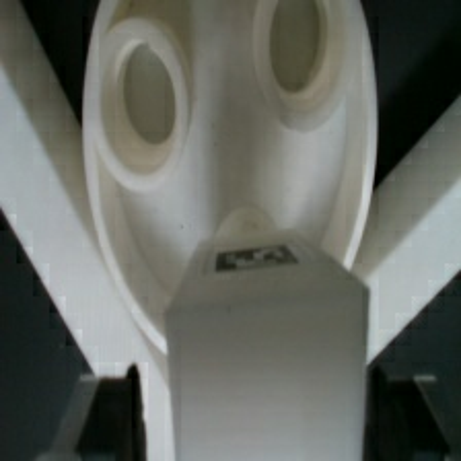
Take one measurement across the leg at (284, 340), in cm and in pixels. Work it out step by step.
Physical size ~ 3.6 cm
Edges: (167, 340), (365, 340)
Size in pixels = 365 - 167 = 198 px
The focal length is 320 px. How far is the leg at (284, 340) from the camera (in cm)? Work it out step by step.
Distance from the camera = focal length * physical size / size in pixels = 320 * 3.6 / 198 = 5.8 cm
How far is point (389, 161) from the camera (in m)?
0.149
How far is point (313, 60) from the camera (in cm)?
13.1
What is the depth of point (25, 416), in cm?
16.5
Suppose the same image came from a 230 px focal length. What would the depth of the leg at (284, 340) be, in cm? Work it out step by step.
Distance from the camera = focal length * physical size / size in pixels = 230 * 3.6 / 198 = 4.2 cm
